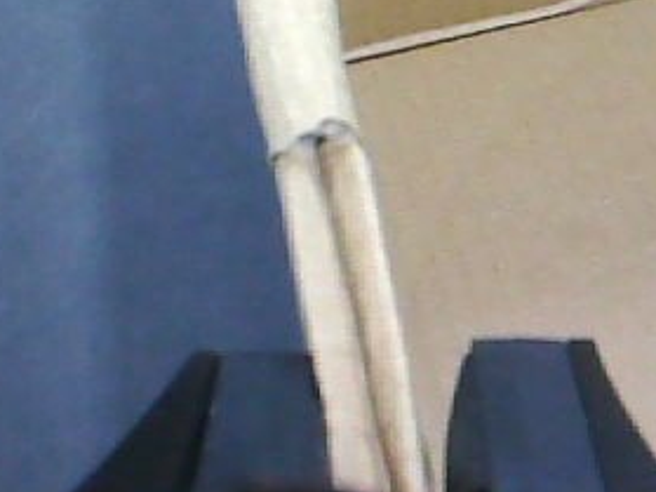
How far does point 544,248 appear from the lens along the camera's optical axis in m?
0.333

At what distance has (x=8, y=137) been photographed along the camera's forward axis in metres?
0.518

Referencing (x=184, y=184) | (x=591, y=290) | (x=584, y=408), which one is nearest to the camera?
(x=584, y=408)

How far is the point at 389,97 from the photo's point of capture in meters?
0.348

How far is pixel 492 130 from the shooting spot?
34.7cm

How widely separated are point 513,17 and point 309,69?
27.0cm

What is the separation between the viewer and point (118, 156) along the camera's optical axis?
47.8 centimetres

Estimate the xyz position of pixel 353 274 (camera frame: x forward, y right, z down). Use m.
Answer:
(0.102, 0.002, 0.002)

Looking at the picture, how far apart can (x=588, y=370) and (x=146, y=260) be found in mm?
367

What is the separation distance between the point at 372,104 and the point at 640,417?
11.6cm

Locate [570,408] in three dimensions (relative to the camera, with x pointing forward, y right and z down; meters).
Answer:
(0.095, 0.019, 0.013)

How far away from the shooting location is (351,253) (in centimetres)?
10.2

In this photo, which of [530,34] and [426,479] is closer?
[426,479]

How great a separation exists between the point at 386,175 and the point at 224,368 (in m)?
0.236

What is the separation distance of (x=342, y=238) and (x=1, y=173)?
0.433 meters

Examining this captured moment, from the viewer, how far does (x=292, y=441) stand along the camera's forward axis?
95 mm

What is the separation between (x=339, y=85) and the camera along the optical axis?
0.108m

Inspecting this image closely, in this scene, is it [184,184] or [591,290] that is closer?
[591,290]

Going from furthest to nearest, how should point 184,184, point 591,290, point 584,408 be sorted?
point 184,184 → point 591,290 → point 584,408

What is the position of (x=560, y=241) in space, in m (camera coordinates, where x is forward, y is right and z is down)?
(0.335, 0.067, -0.001)

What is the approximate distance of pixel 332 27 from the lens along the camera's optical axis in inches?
4.53

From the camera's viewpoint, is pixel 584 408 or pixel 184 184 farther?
pixel 184 184

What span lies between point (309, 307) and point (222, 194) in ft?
1.027
